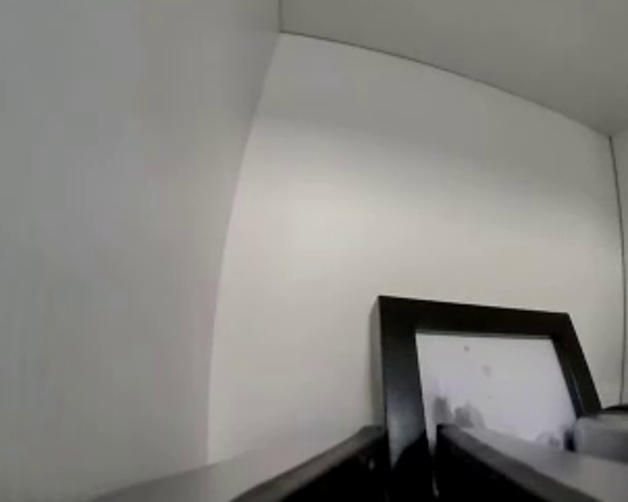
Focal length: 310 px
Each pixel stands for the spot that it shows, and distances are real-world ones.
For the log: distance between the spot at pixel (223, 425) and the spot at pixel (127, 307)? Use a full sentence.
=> The spot at pixel (223, 425) and the spot at pixel (127, 307) sit about 0.08m from each other.
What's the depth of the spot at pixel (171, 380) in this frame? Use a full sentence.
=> The photo places the spot at pixel (171, 380) at a depth of 0.10m.
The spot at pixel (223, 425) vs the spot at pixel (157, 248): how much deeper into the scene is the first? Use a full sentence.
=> With the spot at pixel (157, 248) set to zero depth, the spot at pixel (223, 425) sits at 0.04m.
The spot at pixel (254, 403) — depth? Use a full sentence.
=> Judging by eye, the spot at pixel (254, 403) is 0.13m from the camera.
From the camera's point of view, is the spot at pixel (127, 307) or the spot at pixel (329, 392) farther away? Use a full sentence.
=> Comparing the spot at pixel (329, 392) with the spot at pixel (127, 307), the object at greater depth is the spot at pixel (329, 392).
